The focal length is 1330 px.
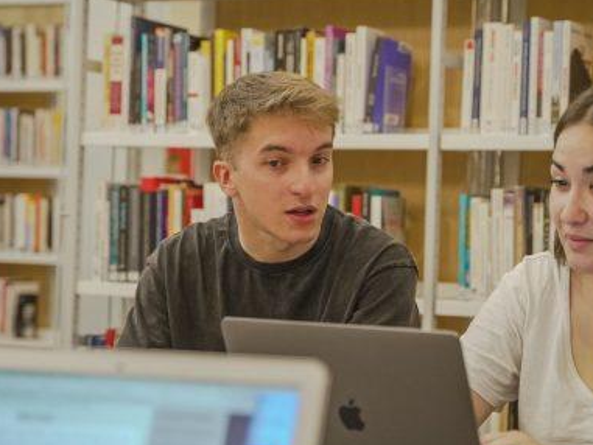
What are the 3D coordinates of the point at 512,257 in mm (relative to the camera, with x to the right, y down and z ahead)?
(545, 88, 3351)

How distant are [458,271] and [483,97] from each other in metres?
0.50

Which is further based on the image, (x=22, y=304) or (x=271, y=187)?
(x=22, y=304)

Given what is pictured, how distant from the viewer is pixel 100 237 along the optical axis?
12.5ft

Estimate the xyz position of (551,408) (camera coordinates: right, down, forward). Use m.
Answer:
(0.39, 0.29, 2.05)

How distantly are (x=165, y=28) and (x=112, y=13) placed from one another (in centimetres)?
126

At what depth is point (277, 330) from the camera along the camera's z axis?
1.58 metres

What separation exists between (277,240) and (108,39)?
164 cm

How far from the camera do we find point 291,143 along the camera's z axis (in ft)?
7.95

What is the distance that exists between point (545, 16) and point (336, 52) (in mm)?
581

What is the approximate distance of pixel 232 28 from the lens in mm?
3992

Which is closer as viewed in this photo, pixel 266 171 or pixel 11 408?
pixel 11 408

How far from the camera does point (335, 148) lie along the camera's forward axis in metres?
3.60

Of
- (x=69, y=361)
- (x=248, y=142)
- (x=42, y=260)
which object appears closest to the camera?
(x=69, y=361)

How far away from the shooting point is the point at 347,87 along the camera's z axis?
3532mm

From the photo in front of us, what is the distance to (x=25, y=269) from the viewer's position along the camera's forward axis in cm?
655

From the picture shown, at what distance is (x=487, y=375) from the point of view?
2.14 metres

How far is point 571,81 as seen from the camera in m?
3.31

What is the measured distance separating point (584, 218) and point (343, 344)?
663mm

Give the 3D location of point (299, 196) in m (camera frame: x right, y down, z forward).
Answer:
(0.01, -0.05, 2.36)

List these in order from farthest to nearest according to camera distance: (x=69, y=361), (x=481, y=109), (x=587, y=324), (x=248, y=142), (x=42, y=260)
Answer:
(x=42, y=260), (x=481, y=109), (x=248, y=142), (x=587, y=324), (x=69, y=361)

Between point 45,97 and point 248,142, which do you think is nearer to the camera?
point 248,142

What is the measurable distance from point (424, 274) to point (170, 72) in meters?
0.94
